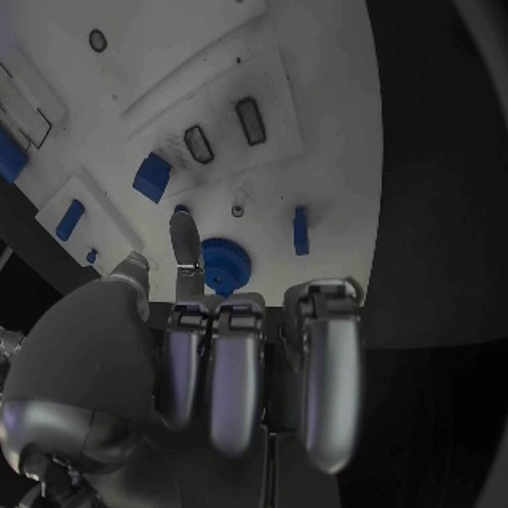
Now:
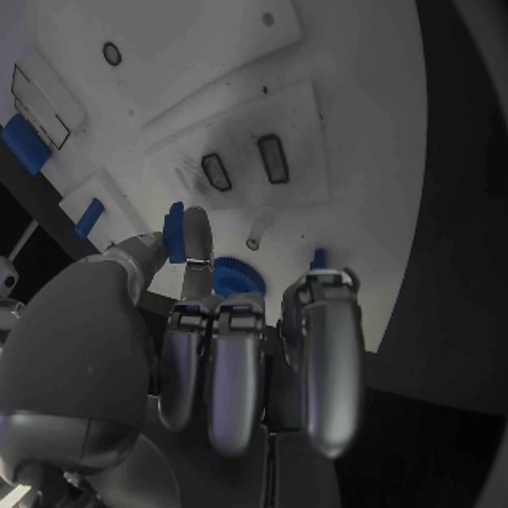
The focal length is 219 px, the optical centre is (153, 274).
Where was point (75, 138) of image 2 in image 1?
[55, 137]
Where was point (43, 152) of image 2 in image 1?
[20, 158]
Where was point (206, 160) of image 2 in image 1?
[189, 134]
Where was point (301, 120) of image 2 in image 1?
[272, 80]
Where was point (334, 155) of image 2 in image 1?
[304, 111]
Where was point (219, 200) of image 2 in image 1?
[202, 173]
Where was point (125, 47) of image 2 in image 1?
[110, 32]
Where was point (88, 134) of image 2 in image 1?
[68, 131]
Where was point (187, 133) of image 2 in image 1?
[169, 110]
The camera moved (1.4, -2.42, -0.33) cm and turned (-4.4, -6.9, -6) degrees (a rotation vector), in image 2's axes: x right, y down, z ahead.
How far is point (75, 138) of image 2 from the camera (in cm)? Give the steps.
Same point in image 1: (55, 137)
Lens distortion: too large to triangulate
Depth by eye ≈ 19.5 cm
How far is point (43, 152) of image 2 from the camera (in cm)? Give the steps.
Same point in image 1: (20, 158)
Lens distortion: too large to triangulate
Depth by eye ≈ 22.7 cm
